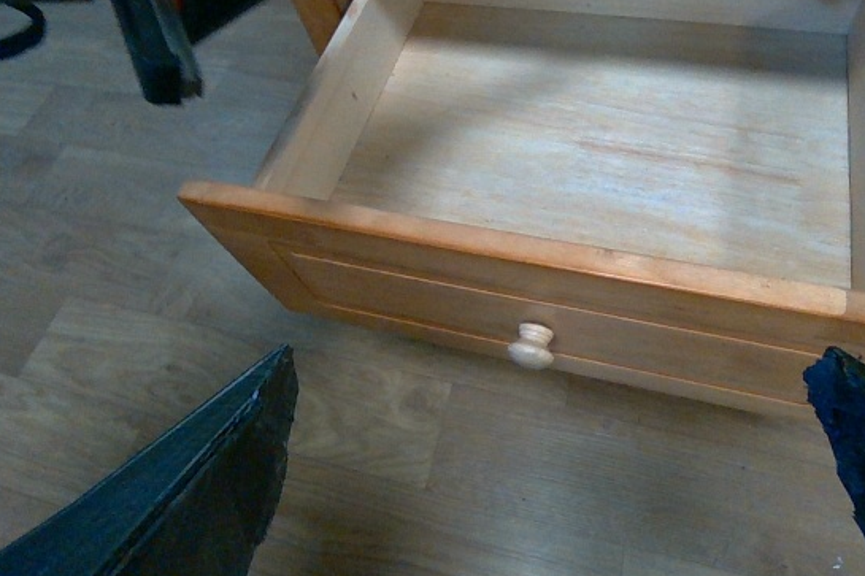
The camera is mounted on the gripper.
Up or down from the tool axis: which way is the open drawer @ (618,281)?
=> Down
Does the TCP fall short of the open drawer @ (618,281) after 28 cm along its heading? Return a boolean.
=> False
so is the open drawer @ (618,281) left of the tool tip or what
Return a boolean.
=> False
